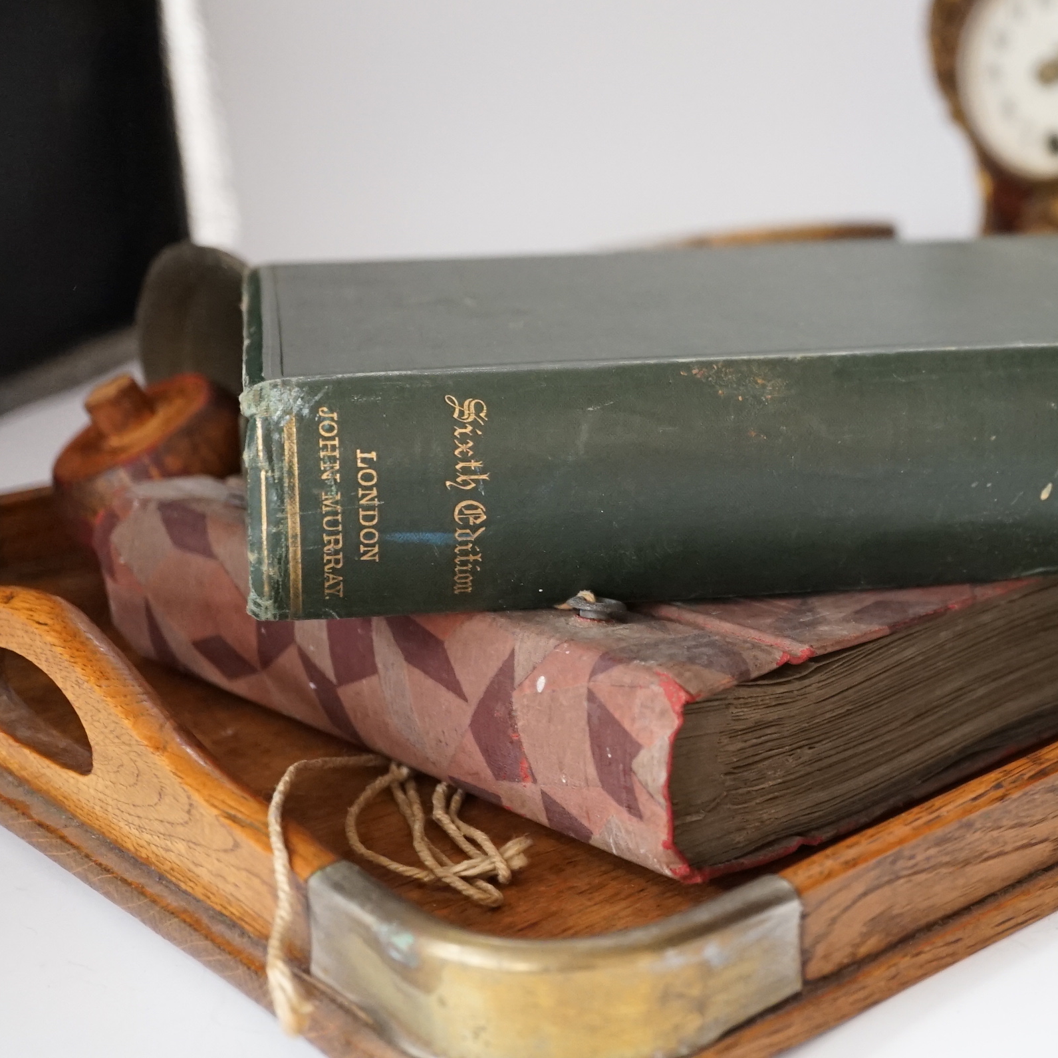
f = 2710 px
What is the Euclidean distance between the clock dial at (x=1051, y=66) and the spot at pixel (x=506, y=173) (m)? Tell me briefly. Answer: approx 0.277 m
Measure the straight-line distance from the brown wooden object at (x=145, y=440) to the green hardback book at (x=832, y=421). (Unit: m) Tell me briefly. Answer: 0.161 m or so.
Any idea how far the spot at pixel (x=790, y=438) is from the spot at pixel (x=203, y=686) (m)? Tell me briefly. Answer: I'd say 0.133 m.
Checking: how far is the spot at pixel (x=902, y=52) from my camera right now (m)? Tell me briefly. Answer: Close to 1.022 m.
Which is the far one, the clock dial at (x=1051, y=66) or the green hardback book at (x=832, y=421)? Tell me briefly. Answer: I think the clock dial.
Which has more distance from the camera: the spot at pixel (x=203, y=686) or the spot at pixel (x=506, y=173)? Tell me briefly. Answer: It's the spot at pixel (x=506, y=173).
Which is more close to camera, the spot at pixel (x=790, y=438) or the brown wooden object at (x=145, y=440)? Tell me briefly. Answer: It's the spot at pixel (x=790, y=438).
